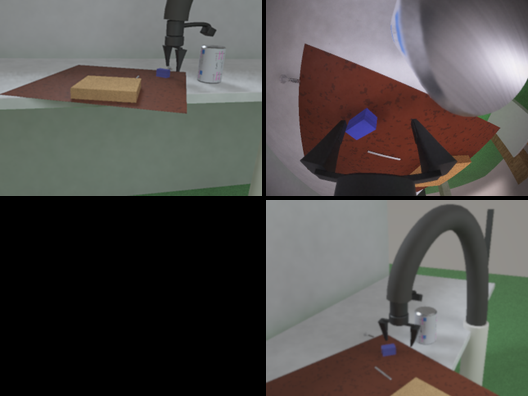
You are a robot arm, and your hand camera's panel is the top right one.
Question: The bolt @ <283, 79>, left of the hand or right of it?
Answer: Left

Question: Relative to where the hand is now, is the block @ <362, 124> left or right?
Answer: Left

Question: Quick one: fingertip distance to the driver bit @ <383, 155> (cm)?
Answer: Around 12.1 centimeters

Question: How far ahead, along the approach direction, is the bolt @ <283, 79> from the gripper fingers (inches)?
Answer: Around 1.0 inches

